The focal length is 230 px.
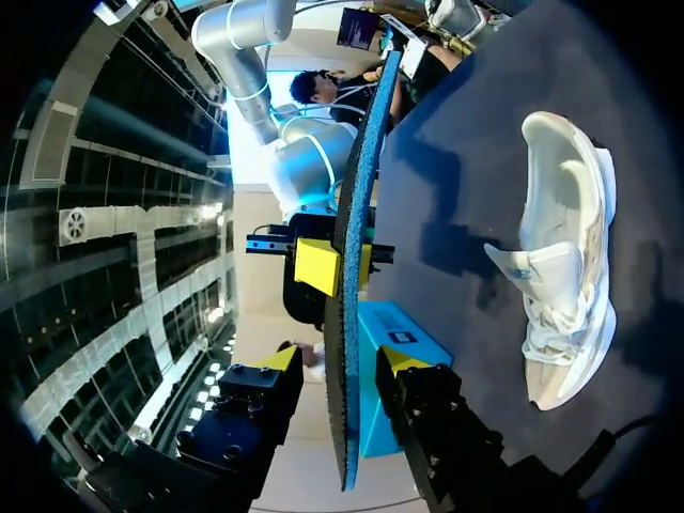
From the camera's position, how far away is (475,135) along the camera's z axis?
0.326 metres

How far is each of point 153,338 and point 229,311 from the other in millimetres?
3269

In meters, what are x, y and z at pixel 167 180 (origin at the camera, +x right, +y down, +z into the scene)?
(-3.854, -1.817, 3.702)

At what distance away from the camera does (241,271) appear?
8.119ft

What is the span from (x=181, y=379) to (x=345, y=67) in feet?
22.358

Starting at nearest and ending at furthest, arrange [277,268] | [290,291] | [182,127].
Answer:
[290,291]
[277,268]
[182,127]

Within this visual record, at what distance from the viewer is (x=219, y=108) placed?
4.669 m

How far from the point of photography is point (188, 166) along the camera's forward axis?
14.165 ft

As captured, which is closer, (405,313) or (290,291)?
(290,291)

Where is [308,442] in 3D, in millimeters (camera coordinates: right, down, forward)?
(-265, 1504, 1416)

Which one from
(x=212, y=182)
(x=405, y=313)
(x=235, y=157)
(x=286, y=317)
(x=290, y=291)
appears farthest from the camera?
(x=212, y=182)

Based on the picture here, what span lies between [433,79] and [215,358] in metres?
7.236

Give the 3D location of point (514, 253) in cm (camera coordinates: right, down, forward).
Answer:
(10.0, -0.4, 10.2)

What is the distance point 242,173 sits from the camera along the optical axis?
1836mm

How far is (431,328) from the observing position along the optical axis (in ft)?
1.544

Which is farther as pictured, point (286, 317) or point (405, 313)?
point (286, 317)

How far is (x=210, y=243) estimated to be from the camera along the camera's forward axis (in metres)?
5.743

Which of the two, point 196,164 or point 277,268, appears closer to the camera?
point 277,268

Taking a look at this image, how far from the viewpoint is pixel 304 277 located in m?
0.128

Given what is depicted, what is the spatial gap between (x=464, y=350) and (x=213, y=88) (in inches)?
283.71

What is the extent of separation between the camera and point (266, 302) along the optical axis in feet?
8.697

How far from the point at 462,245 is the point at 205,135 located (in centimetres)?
652.0

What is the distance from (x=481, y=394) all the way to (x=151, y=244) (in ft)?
17.417
